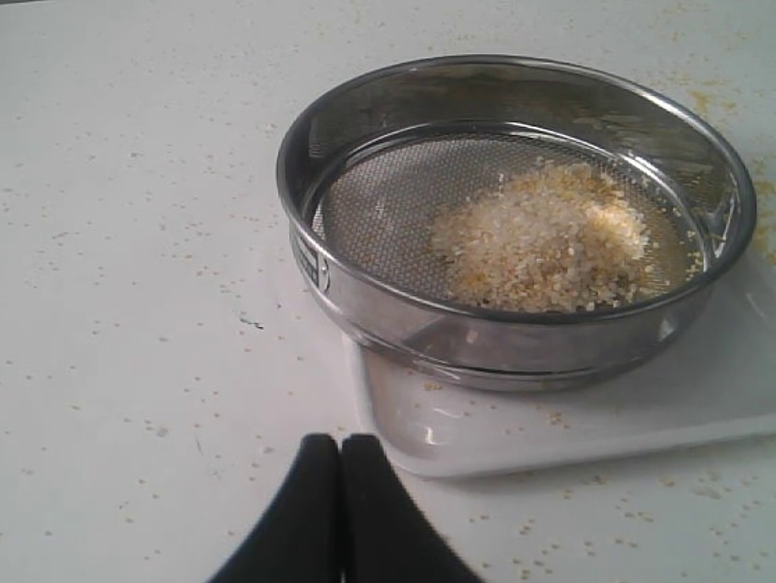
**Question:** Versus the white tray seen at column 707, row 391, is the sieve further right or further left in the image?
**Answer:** left

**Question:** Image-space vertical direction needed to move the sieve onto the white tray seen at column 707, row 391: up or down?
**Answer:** down

